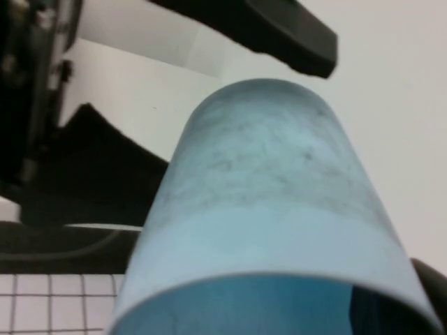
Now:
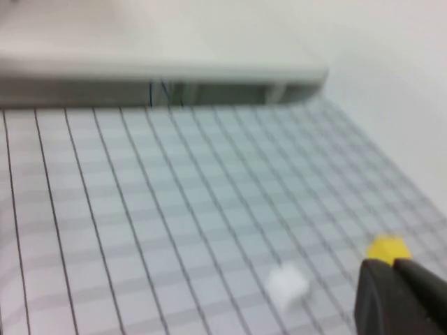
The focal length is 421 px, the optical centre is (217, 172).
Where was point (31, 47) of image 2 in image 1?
out of view
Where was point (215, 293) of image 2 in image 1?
out of view
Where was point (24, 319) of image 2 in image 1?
out of view
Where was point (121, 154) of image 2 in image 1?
out of view
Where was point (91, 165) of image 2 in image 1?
out of view
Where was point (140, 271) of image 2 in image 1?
out of view
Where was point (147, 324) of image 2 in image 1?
out of view
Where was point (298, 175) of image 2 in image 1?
out of view
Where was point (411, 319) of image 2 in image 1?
on the gripper
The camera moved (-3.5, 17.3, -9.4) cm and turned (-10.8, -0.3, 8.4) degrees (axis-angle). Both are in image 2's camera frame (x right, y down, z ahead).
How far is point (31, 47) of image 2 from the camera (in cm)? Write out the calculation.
In image 1: out of view, so can't triangulate
Depth by eye ≈ 63.1 cm
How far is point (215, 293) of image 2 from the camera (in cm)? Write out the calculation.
In image 1: out of view, so can't triangulate
Depth by eye ≈ 43.3 cm
